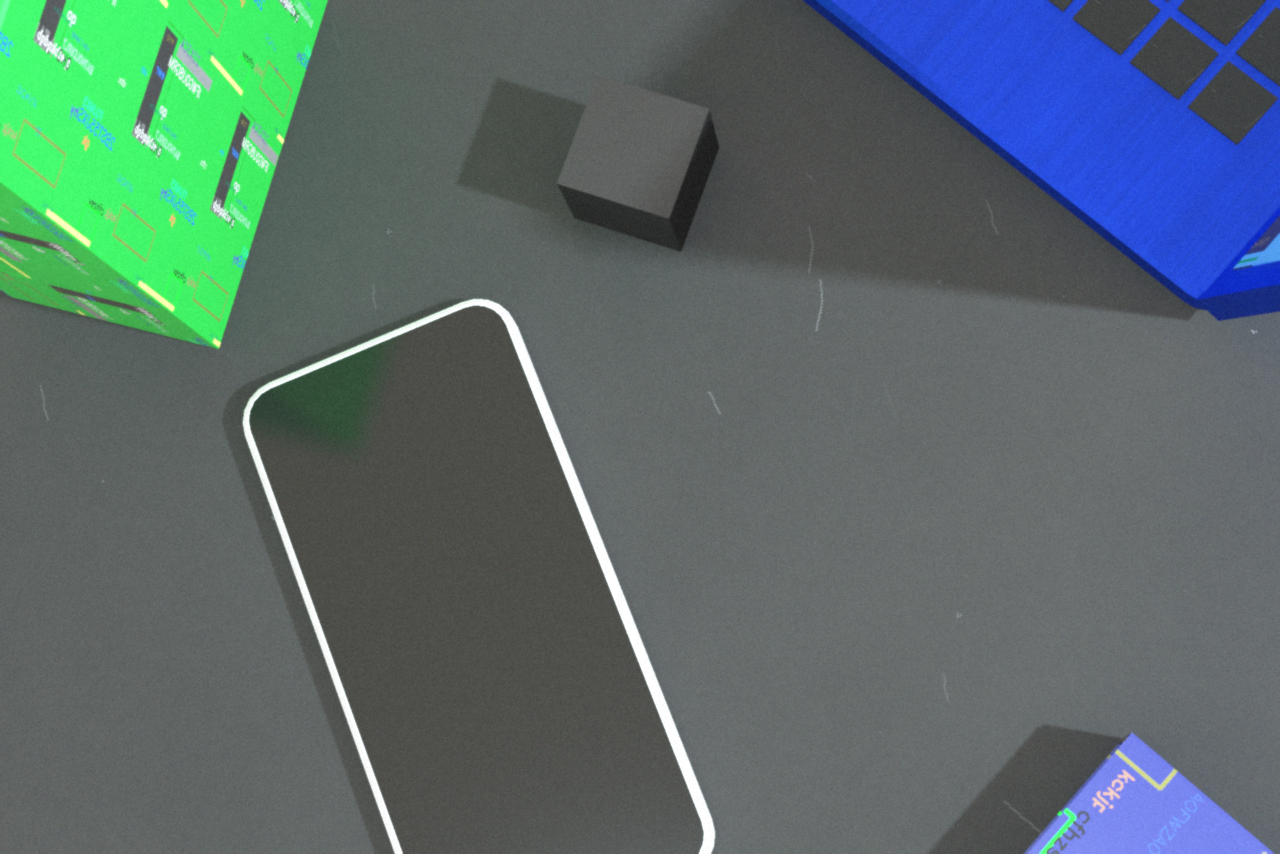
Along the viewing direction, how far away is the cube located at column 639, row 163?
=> 56.5 centimetres.
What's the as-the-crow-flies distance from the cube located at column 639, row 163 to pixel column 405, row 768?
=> 16.5 centimetres.
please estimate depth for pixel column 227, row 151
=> 57.2 centimetres.
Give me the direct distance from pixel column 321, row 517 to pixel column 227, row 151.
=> 9.8 centimetres.
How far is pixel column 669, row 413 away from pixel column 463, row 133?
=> 9.7 centimetres.
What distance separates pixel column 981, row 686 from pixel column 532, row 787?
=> 11.6 centimetres.
